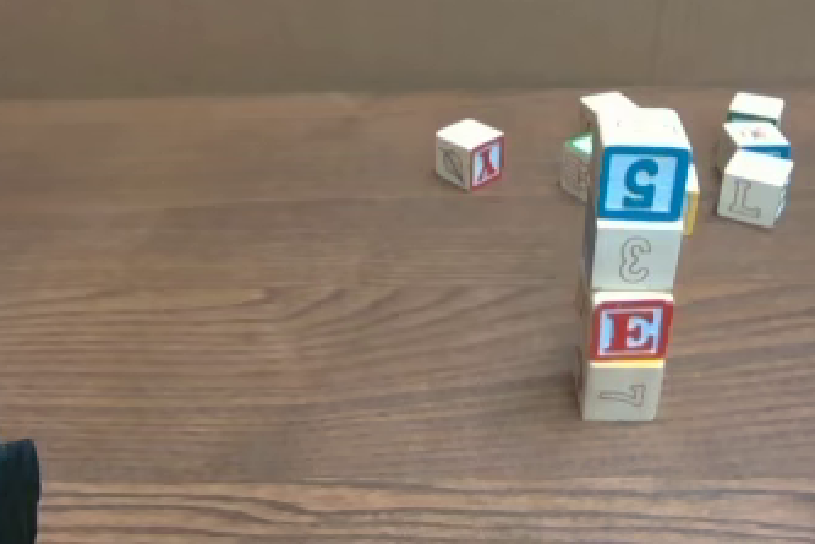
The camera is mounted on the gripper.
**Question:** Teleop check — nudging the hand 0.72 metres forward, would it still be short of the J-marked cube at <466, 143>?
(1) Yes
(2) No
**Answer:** 2

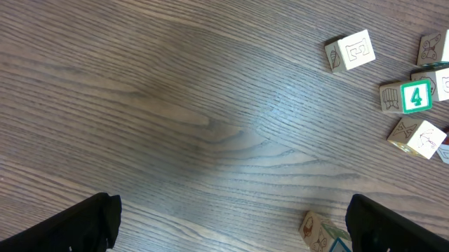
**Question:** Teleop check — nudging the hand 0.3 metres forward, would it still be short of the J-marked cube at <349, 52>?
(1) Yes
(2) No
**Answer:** 2

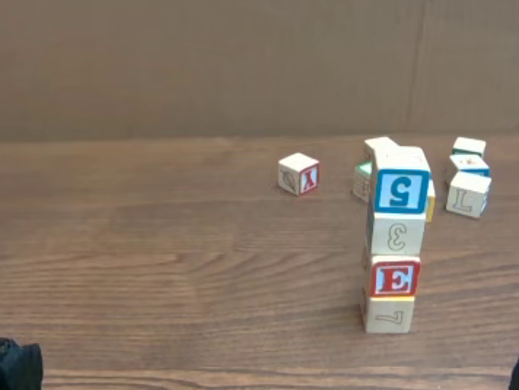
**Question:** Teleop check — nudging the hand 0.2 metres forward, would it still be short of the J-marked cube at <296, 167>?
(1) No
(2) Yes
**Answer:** 2

